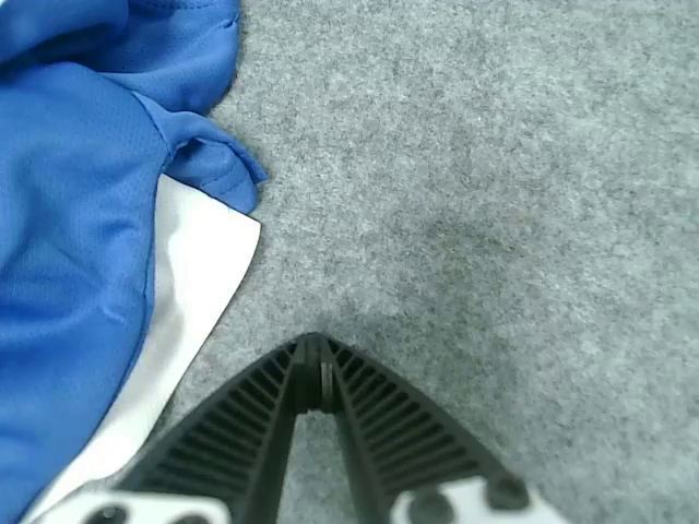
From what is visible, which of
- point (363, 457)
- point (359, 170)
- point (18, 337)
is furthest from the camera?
point (359, 170)

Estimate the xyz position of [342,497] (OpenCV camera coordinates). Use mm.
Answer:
(-2, 67, 142)

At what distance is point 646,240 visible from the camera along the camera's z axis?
17.5cm

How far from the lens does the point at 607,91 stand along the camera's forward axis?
19.2 centimetres

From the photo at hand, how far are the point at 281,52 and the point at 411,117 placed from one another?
54mm

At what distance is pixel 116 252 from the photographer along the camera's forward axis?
128mm

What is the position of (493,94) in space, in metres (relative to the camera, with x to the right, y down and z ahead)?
(0.055, -0.063, 0.186)

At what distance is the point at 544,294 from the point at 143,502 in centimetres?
13.6

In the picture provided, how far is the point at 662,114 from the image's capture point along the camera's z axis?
191 millimetres

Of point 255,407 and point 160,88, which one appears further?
point 160,88

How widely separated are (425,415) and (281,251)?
0.266 feet

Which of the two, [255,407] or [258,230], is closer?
[255,407]

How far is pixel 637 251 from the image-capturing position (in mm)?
173

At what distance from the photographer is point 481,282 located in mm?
165

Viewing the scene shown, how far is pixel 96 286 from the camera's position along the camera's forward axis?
12.7 cm

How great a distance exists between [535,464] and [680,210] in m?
0.107

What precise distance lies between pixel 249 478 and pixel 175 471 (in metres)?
0.013

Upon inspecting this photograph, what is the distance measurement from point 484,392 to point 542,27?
0.146 metres

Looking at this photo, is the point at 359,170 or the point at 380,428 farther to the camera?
the point at 359,170

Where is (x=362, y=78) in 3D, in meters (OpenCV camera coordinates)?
(0.005, -0.069, 0.183)

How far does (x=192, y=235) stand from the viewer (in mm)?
152

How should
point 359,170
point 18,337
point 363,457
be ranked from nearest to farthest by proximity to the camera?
point 363,457 → point 18,337 → point 359,170

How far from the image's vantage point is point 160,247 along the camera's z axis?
0.149 m
